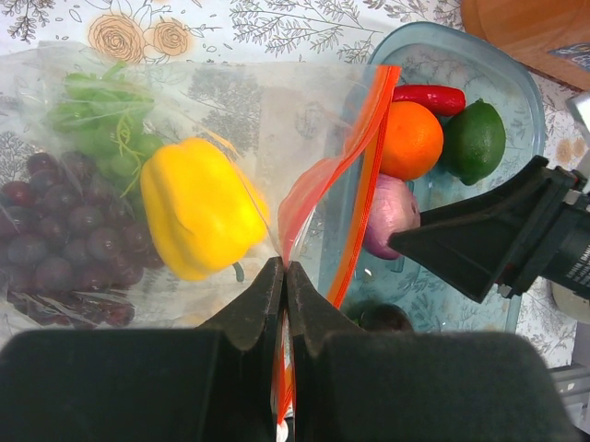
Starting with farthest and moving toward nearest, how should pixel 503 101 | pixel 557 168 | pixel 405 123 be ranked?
pixel 503 101 > pixel 405 123 > pixel 557 168

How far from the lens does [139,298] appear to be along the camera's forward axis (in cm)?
29.5

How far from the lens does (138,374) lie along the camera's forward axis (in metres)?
0.030

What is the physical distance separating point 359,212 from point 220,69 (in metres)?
0.179

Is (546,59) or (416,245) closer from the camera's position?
(416,245)

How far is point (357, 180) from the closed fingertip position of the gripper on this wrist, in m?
0.118

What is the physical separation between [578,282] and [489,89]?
0.975 ft

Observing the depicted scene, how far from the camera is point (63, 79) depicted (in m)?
0.264

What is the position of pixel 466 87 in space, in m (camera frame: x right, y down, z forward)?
(0.218, -0.168, 0.439)

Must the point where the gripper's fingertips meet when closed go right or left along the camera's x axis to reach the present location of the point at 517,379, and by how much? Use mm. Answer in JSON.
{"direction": "right", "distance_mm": 21}

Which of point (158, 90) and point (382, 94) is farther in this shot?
point (158, 90)

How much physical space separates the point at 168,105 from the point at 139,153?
2.10 inches

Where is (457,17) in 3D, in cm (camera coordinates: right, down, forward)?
(20.1, -24.4, 42.3)

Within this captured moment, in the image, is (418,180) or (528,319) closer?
(418,180)

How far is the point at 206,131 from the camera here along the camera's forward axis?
31.1 centimetres

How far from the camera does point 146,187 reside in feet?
0.818

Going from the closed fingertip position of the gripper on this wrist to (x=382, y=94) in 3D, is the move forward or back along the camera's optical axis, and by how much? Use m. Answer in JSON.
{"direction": "forward", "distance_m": 0.059}

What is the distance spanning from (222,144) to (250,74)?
69 mm

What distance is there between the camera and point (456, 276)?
0.271 meters

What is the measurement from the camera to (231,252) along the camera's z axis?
0.767 ft

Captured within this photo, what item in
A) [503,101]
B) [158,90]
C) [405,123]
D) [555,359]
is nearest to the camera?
[158,90]

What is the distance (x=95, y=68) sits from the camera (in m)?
0.272

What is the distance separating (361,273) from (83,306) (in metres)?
0.269

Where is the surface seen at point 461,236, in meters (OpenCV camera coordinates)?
(0.126, 0.009, 0.261)

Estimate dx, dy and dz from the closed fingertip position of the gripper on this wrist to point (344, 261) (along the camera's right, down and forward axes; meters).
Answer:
(0.040, 0.007, 0.096)

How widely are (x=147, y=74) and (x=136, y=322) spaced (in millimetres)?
204

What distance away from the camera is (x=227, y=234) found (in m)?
0.228
